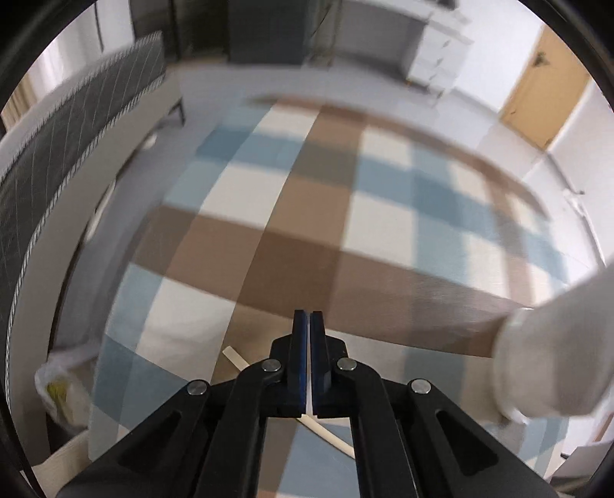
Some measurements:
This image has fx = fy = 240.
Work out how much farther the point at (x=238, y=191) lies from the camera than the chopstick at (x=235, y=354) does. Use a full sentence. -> In this image, the point at (x=238, y=191) is behind the chopstick at (x=235, y=354) by roughly 2 inches.
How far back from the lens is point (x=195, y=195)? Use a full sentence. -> From the viewpoint of this photo, point (x=195, y=195) is 8 inches away.
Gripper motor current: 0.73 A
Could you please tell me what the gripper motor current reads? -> The gripper motor current reads 0.73 A.
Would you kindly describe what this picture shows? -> A black gripper is held over a checked tabletop with a thin, pale stick lying on it, a blurry white object to the right, and a room with a shiny floor and a wooden door behind.
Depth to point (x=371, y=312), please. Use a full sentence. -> The camera is separated from point (x=371, y=312) by 6 inches.
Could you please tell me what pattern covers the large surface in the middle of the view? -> It has a checked pattern in brown, blue and off-white.
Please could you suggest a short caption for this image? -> Gripper above a thin stick on a checked surface
